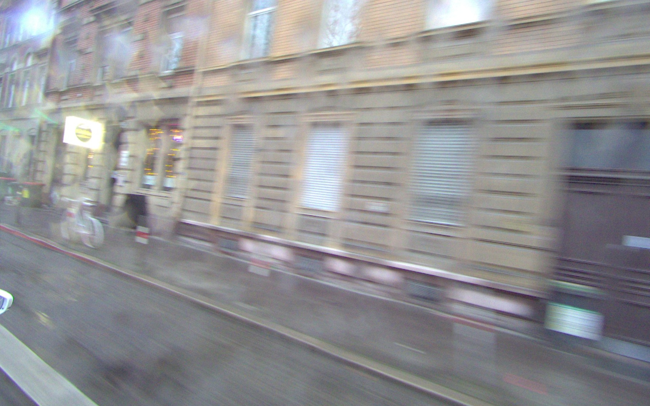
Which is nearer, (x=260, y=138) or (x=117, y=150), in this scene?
(x=260, y=138)

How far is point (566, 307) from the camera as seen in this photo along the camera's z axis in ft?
15.4

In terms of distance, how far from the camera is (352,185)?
7.05m

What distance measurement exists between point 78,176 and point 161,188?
5367 mm

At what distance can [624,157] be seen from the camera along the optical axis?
4997 millimetres

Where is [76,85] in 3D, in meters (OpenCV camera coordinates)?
(-10.49, -5.11, 13.98)

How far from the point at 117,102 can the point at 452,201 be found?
11684mm

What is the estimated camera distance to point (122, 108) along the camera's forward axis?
1190 centimetres

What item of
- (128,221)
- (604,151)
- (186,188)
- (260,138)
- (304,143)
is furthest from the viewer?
(186,188)

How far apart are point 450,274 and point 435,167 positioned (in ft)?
6.35

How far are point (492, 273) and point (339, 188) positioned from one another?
11.1 ft

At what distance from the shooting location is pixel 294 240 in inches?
304

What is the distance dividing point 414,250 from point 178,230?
703 centimetres

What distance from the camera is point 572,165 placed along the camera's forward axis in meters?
5.35

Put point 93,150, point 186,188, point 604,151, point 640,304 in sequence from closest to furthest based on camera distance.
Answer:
point 640,304 → point 604,151 → point 186,188 → point 93,150

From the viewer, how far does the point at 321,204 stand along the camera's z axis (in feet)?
25.2

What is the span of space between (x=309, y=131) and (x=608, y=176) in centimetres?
557

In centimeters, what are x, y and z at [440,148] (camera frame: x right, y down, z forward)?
(218, -118, 637)

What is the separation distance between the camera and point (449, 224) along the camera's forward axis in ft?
20.3

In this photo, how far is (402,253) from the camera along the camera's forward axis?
6420 millimetres

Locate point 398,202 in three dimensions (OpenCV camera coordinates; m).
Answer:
(1.41, -0.19, 6.54)

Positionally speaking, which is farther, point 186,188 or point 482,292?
point 186,188

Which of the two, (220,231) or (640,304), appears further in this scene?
(220,231)
